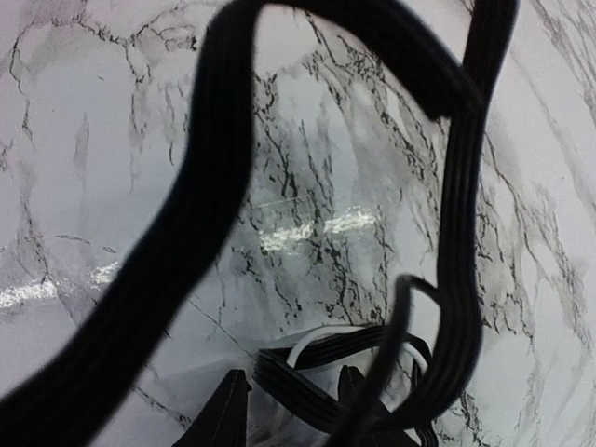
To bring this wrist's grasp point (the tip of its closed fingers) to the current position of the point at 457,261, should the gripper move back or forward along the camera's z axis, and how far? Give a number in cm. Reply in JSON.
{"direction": "forward", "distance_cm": 2.4}

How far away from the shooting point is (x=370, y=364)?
0.107 m

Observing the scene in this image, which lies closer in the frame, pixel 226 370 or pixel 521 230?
pixel 226 370

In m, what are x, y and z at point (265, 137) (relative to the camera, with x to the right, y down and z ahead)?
(-0.008, -0.028, 0.106)

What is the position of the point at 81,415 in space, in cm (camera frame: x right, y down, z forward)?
(-7.7, 7.2, 8.6)

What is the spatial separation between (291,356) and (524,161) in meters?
0.139

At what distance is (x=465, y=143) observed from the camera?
0.397ft

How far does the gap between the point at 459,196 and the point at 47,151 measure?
16.0 centimetres

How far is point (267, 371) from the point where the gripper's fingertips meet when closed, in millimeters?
10

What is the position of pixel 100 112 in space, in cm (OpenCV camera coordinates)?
(-6.7, -3.9, 9.6)

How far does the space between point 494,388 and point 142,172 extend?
0.174 metres

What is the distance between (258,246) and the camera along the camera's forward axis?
0.103m

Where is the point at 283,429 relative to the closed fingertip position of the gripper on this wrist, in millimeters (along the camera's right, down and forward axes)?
(-4, 23, 6)

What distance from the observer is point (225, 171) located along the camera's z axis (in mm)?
102

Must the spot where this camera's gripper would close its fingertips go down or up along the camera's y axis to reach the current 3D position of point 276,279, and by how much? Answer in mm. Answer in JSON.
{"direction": "up", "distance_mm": 33}

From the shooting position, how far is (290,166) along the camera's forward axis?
106 mm

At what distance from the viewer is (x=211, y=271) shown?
100mm

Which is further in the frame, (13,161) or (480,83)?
(480,83)

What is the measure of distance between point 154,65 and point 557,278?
0.694ft

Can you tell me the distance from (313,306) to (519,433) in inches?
5.88

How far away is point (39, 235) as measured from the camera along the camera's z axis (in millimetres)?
89

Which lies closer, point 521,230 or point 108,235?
point 108,235

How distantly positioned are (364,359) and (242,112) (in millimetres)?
97

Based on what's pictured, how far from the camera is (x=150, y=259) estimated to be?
96 millimetres

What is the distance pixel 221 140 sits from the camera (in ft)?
0.337
